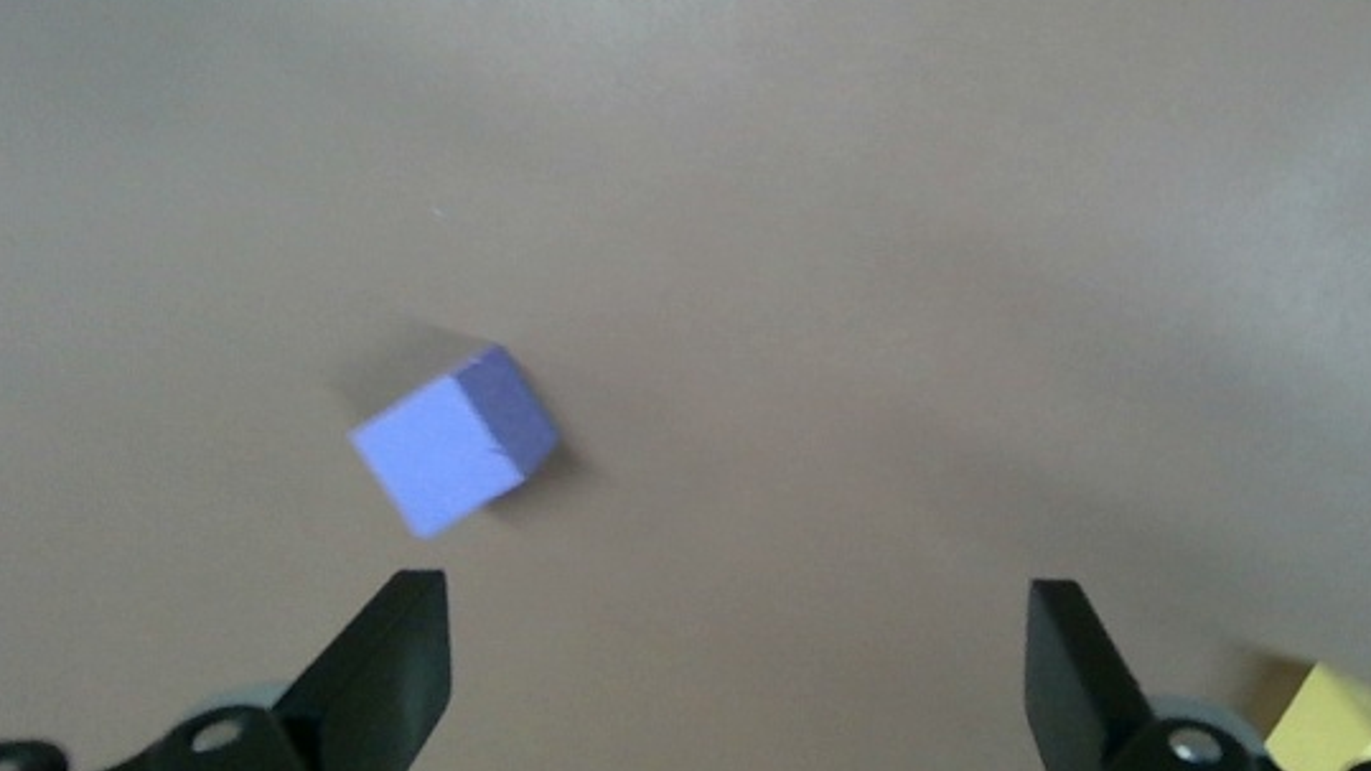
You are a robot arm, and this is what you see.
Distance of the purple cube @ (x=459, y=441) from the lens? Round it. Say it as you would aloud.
Forty-five centimetres
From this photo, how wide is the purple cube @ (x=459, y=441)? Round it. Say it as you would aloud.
Eight centimetres
